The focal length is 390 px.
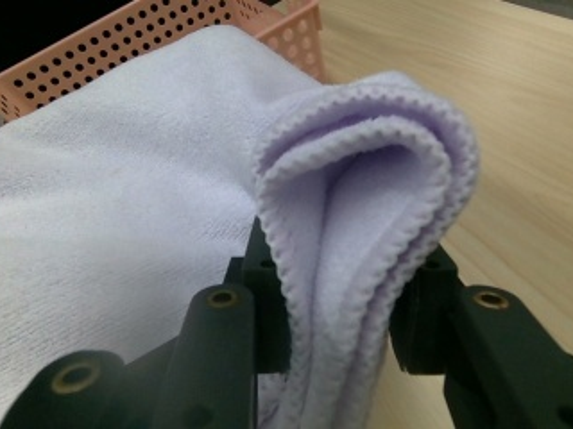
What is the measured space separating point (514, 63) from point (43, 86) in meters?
0.472

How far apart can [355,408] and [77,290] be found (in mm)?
88

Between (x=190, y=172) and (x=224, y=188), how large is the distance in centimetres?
1.7

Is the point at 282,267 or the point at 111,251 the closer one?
the point at 282,267

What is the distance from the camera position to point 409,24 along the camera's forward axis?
1.315ft

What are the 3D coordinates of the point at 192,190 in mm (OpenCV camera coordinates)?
(-36, -9, 149)

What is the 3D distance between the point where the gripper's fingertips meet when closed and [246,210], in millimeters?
39

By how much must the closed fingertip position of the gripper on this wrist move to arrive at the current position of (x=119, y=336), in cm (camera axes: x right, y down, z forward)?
(-6.0, 2.9, 0.0)

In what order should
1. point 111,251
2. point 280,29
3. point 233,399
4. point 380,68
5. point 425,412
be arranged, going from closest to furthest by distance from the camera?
1. point 233,399
2. point 111,251
3. point 425,412
4. point 280,29
5. point 380,68

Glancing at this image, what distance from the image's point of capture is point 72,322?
11.2 cm

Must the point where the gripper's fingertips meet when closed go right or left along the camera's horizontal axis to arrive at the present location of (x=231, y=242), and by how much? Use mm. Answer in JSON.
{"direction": "left", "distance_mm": 31}

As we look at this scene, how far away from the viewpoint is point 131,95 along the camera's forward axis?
0.547ft

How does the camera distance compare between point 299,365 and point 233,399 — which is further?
point 299,365

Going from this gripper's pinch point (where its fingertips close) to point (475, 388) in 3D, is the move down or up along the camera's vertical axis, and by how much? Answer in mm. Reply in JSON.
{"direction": "down", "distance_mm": 22}

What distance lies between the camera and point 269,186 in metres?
0.070

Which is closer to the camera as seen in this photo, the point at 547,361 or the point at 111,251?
the point at 547,361

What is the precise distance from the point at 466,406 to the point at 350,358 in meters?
0.022

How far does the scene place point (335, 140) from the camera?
64mm

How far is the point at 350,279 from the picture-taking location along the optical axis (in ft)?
0.241

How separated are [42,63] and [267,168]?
1.473 ft

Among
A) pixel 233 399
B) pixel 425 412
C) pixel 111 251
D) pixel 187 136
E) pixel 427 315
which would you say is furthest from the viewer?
pixel 425 412

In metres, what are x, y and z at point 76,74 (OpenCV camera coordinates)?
(-0.231, -0.155, 0.432)

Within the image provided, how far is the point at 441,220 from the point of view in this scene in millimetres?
69

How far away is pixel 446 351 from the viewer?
0.245 ft

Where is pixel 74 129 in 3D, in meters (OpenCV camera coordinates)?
(-0.089, -0.036, 0.166)

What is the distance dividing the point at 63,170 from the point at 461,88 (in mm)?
303

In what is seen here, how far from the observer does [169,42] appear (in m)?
0.463
